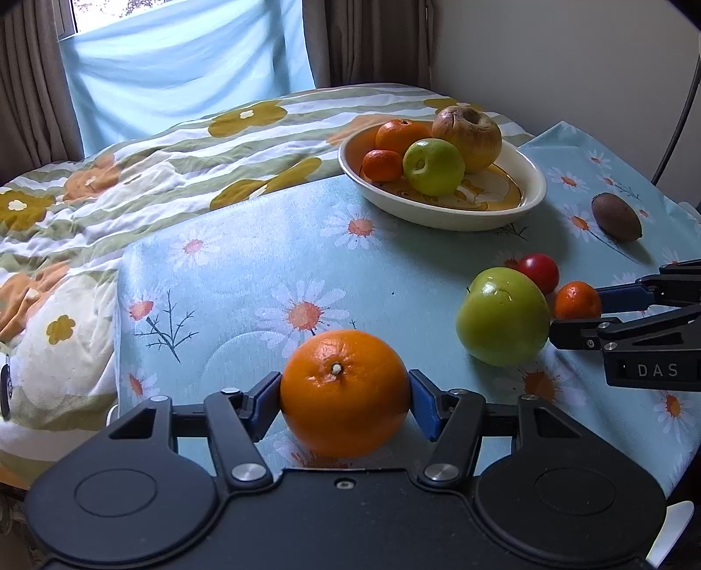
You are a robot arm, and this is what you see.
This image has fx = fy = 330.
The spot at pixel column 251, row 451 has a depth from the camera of 6.9 centimeters.
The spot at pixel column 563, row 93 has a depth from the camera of 70.5 centimeters.
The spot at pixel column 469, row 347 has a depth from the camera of 16.4 centimeters.
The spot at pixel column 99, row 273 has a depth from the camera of 52.5 centimeters.
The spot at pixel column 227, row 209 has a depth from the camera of 29.1 centimeters.
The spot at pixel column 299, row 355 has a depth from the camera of 13.4 centimeters.
